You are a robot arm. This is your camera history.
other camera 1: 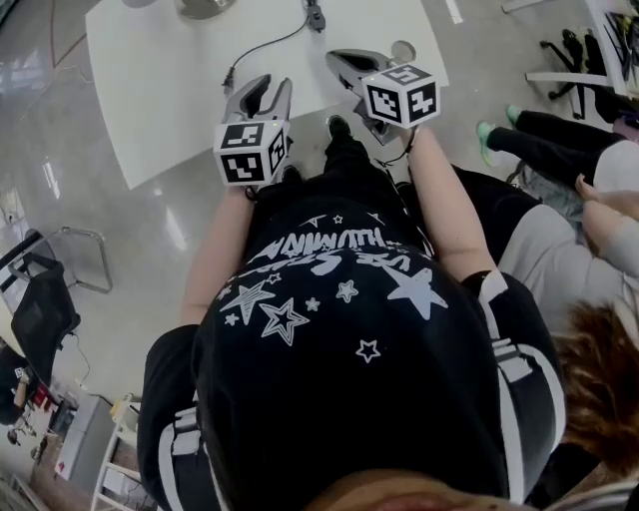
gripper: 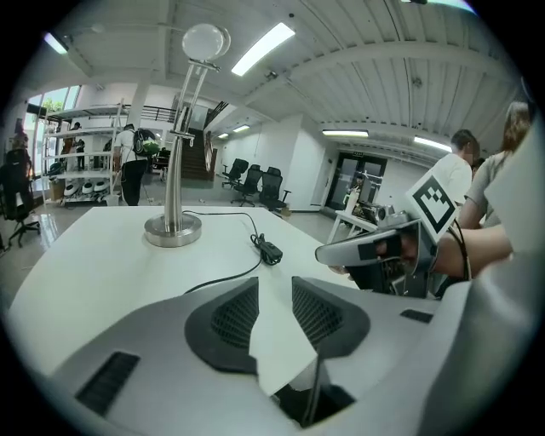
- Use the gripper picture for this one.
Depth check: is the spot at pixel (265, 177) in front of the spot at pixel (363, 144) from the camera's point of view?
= yes
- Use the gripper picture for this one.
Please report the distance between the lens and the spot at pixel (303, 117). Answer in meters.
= 2.83
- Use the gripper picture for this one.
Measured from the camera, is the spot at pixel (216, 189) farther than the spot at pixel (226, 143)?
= no
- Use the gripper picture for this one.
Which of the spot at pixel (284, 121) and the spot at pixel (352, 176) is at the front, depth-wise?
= spot at pixel (284, 121)
